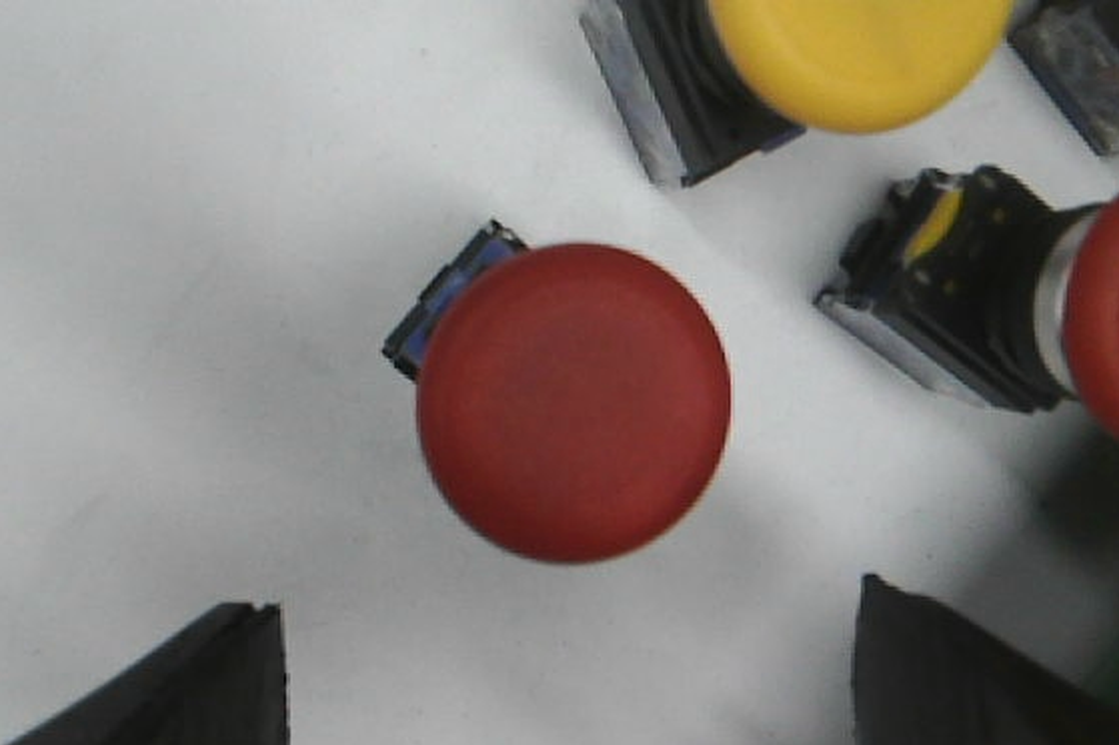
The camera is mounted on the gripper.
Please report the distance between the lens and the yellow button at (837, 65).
It's 4.5 inches away.
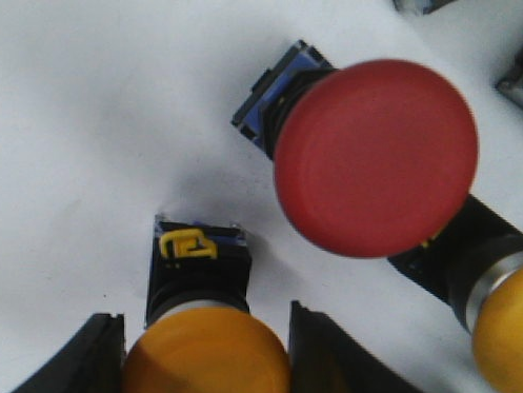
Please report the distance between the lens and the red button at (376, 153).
It's 3.8 inches away.
